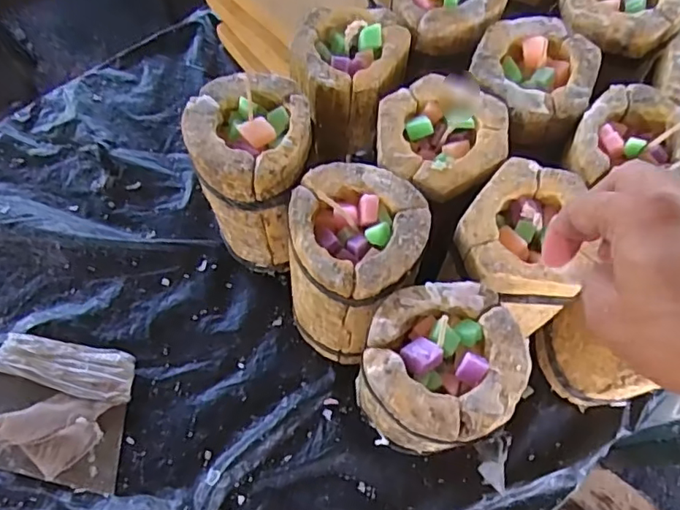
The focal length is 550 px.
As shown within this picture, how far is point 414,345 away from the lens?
0.33 meters

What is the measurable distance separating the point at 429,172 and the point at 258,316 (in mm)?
203

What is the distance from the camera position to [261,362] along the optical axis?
0.47 metres

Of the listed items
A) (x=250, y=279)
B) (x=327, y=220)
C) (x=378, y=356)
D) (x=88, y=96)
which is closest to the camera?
(x=378, y=356)

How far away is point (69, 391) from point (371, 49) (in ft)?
1.19

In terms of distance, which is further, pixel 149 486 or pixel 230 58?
pixel 230 58

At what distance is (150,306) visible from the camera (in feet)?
1.57

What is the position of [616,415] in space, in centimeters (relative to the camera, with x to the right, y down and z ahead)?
(22.2, 12.9, 44.7)

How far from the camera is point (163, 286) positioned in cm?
49.1

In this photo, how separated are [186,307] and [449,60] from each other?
0.989 feet

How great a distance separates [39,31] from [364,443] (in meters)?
1.68

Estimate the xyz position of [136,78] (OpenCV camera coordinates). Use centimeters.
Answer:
(-22.1, -19.0, 59.8)

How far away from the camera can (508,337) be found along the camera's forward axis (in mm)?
322

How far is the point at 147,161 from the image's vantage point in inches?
21.60

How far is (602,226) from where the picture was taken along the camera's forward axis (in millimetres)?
275

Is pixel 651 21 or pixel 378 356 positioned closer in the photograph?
pixel 378 356

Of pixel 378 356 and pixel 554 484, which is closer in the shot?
pixel 378 356

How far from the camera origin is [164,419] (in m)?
0.44

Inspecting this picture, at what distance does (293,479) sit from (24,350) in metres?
0.24

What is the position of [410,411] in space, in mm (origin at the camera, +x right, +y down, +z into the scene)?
(39, 87, 306)

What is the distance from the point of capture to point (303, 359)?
0.47 meters

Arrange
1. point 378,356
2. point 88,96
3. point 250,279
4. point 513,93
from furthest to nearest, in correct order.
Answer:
point 88,96 → point 250,279 → point 513,93 → point 378,356

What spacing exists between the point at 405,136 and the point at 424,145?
1.6 centimetres
